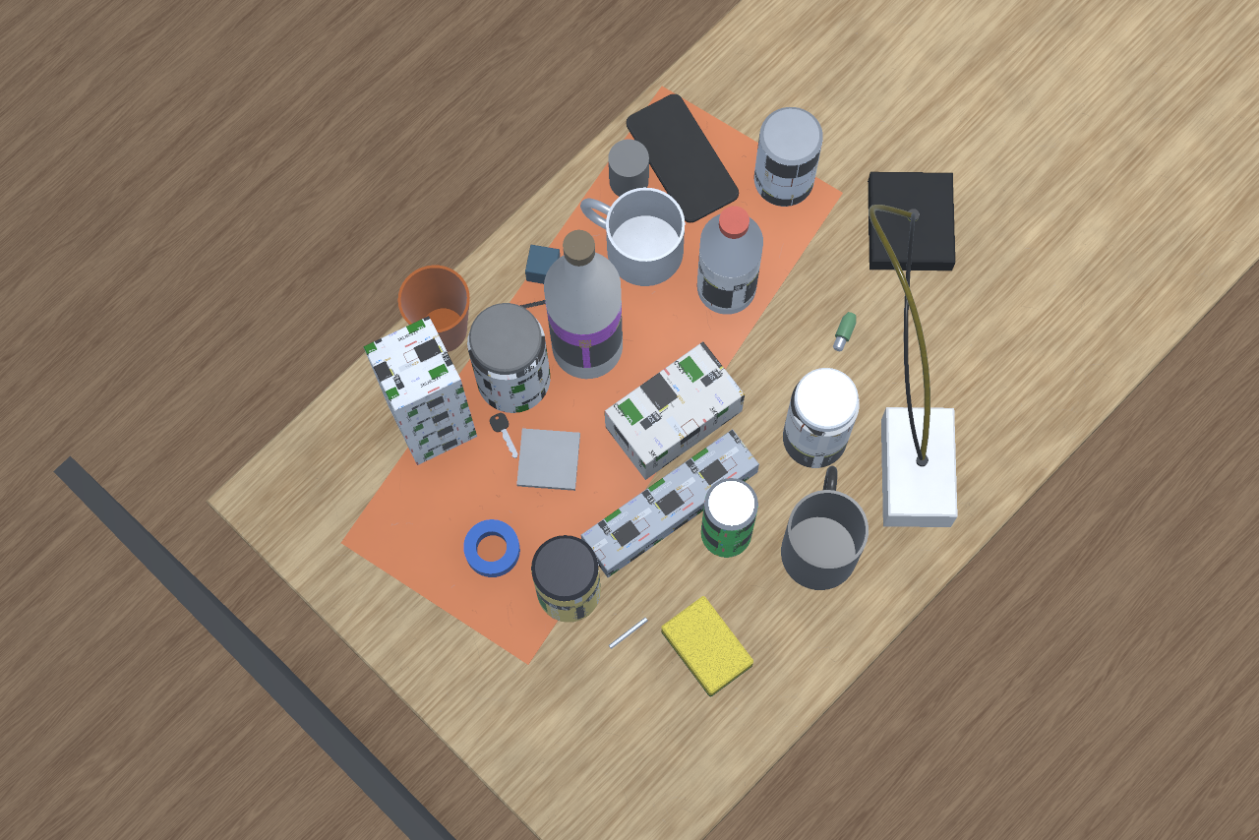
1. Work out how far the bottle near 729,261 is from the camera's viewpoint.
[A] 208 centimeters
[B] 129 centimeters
A
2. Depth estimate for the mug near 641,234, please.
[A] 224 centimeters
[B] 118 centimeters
A
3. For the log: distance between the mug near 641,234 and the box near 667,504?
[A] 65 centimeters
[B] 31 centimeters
B
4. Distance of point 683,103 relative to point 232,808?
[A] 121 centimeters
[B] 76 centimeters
A
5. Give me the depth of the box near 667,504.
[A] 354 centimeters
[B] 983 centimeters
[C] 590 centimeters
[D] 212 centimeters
D
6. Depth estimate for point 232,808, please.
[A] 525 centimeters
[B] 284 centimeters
B
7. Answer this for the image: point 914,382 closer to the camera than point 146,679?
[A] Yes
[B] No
A
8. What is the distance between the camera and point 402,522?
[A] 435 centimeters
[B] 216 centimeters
B
